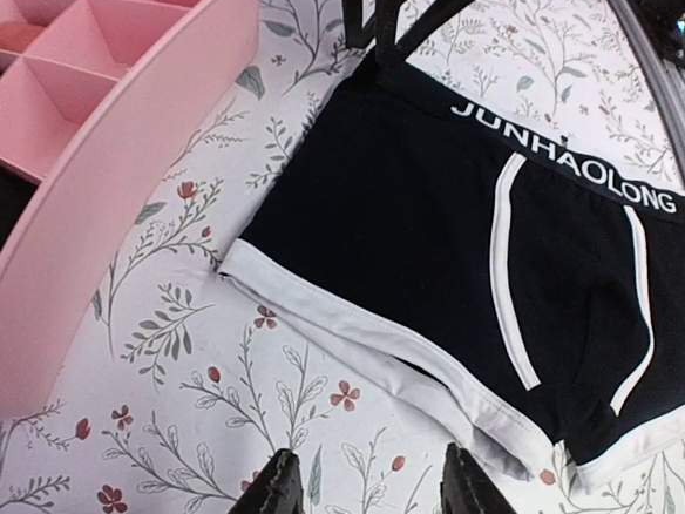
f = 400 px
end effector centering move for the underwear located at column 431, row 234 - right 3.1 centimeters / up 0.9 centimeters
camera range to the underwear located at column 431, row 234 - 21.5 centimeters
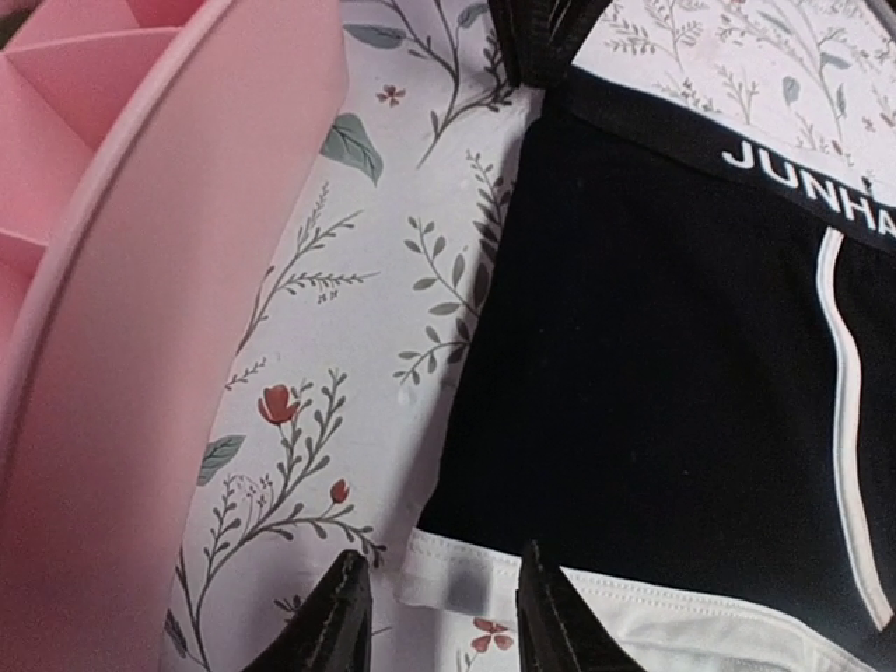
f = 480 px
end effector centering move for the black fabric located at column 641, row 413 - right 5.5 centimeters / up 1.2 centimeters
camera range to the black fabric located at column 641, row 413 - 12.4 centimeters
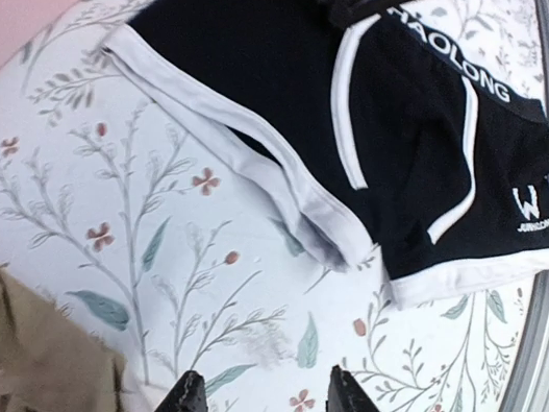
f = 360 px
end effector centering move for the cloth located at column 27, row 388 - left 10.4 centimeters / down 3.4 centimeters
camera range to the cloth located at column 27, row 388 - 11.6 centimeters
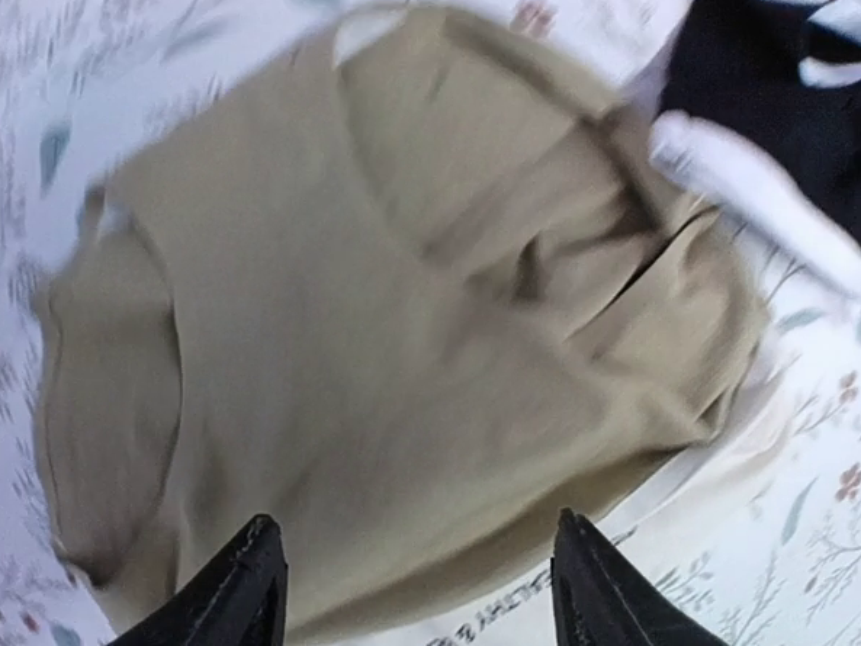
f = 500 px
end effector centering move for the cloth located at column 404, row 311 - left 0.5 centimeters / up 1.2 centimeters
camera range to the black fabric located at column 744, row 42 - 16.3 centimeters
